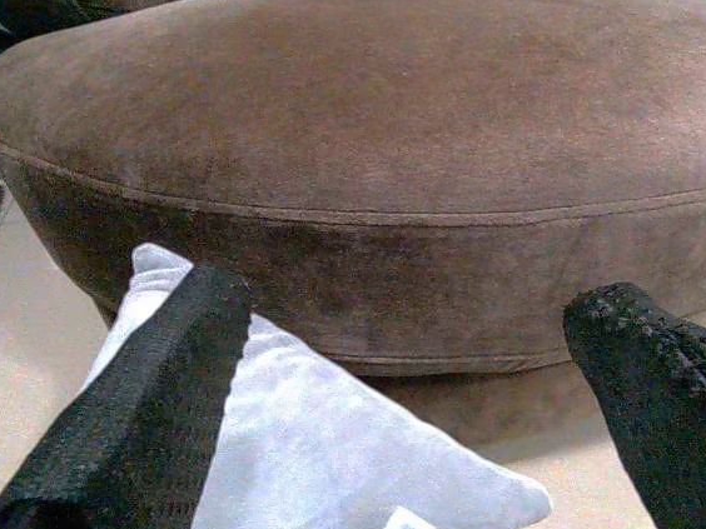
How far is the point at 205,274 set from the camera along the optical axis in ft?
0.302

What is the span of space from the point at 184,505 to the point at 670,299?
0.392 meters

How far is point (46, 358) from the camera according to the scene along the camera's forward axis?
700mm

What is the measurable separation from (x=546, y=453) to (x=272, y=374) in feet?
1.337

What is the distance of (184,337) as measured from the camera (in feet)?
0.243

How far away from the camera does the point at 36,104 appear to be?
36.0 centimetres

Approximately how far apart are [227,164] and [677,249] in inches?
11.67

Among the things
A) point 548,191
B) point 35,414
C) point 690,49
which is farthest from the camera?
point 35,414

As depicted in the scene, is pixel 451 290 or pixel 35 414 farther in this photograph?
pixel 35 414

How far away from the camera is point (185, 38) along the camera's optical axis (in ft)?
1.203

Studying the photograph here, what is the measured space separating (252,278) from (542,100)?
0.210m

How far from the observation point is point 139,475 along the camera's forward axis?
0.062 meters

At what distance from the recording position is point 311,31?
0.354 metres

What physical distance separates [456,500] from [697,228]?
240 millimetres

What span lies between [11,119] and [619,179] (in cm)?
41.0

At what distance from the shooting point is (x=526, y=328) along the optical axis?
0.349 m

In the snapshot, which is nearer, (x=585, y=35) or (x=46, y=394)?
(x=585, y=35)

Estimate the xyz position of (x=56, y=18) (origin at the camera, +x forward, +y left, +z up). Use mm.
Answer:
(496, 285, 237)

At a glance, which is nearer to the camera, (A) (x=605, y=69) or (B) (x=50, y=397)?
(A) (x=605, y=69)

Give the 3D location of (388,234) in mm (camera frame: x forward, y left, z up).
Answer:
(295, -21, 17)

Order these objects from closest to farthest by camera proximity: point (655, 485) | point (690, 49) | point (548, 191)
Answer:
point (655, 485) < point (548, 191) < point (690, 49)

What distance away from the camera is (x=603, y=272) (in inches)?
12.81

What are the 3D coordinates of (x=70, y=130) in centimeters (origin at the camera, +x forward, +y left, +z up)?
(33.3, 18.3, 8.7)
